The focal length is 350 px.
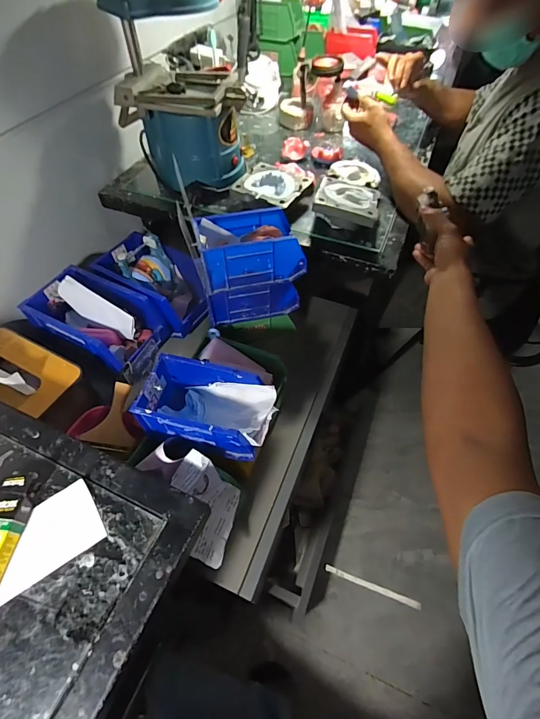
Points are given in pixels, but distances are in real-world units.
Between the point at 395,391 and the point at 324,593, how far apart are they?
648 millimetres

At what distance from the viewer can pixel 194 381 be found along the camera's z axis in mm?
540

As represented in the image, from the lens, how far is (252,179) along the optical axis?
69.4cm

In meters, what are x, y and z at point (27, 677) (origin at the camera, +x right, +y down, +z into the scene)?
(-0.216, 0.284, 0.316)

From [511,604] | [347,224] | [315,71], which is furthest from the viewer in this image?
[315,71]

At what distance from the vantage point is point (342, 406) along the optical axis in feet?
3.660

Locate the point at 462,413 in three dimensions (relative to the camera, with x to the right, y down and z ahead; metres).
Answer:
(0.209, 0.059, 0.384)

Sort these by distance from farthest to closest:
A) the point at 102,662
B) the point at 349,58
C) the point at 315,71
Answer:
1. the point at 349,58
2. the point at 315,71
3. the point at 102,662

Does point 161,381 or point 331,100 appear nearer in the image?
point 161,381

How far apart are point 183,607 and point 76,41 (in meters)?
1.206

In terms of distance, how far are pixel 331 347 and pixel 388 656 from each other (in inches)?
31.98

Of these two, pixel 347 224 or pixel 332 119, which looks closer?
pixel 347 224

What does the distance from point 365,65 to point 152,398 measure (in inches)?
47.63

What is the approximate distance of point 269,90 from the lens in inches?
38.63

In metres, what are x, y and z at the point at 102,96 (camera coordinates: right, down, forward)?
(-0.338, -0.530, 0.712)

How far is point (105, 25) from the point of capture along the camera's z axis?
2.180 ft

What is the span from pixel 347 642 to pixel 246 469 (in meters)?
0.701

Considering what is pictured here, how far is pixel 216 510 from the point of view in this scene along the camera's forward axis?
48.9 cm

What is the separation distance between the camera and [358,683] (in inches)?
34.08

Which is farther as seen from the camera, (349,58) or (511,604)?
(349,58)

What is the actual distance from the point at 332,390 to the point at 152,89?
0.860 meters

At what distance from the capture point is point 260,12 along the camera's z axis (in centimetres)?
100.5

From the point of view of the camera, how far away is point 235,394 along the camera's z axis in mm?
534
